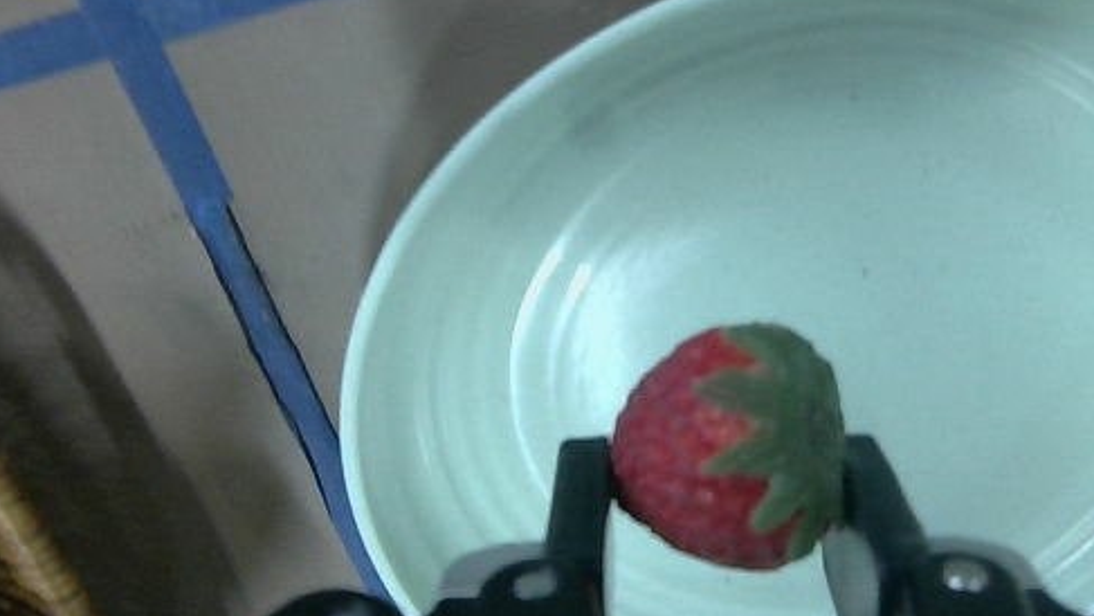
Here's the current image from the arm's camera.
- Should a planner that only sees the left half of the picture be able to grasp the strawberry near x=726, y=453?
= no
- If the robot grabbed at the view's centre and missed the strawberry near x=726, y=453, which way should the next attempt move, right or left?
= right
